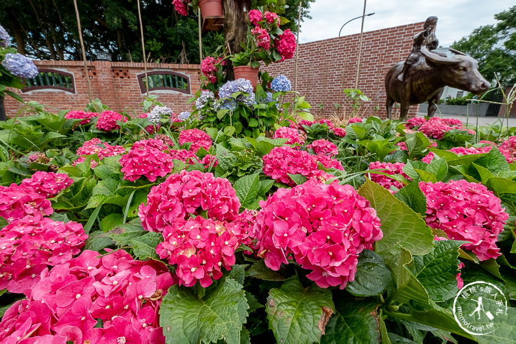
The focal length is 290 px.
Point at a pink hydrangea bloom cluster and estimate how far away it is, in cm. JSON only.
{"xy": [317, 231], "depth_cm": 38.3}
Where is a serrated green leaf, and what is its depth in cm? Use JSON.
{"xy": [397, 222], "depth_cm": 40.3}
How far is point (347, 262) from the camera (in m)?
0.37
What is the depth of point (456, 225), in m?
0.45
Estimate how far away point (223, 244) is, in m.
0.39
